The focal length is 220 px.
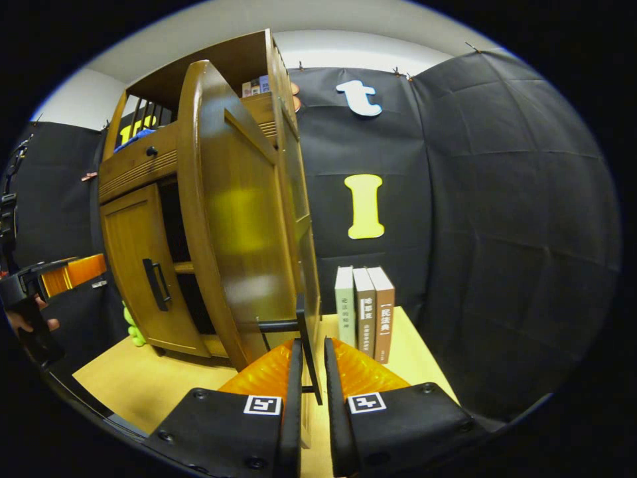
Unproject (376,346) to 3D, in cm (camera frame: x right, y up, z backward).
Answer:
(15.3, -30.9, -46.5)

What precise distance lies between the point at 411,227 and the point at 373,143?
47.4cm

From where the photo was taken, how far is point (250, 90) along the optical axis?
0.499m

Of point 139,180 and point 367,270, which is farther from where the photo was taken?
point 367,270

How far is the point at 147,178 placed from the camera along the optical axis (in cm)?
34.6

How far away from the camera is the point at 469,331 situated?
716 millimetres

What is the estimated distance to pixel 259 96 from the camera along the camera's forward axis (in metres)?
0.316

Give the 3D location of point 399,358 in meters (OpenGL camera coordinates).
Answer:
(0.238, -0.380, -0.484)

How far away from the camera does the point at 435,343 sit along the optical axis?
918 mm

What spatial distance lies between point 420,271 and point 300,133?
942 millimetres

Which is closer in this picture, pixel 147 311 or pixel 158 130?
pixel 158 130

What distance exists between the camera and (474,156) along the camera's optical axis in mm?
630

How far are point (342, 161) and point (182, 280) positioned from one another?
778 mm

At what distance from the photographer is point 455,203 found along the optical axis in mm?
788

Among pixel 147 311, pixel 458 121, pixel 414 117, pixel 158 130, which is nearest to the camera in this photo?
pixel 158 130

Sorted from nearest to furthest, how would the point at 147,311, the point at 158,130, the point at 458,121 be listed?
the point at 158,130
the point at 147,311
the point at 458,121

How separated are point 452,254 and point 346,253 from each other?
50.7 cm

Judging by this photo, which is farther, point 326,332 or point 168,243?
point 326,332

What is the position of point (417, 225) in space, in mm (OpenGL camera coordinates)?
(471, 75, -935)

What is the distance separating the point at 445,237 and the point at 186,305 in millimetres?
1036

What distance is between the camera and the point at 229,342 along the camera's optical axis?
11.7 cm

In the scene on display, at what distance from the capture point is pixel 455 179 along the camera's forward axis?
2.496 feet

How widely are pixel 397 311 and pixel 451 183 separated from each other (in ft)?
2.194
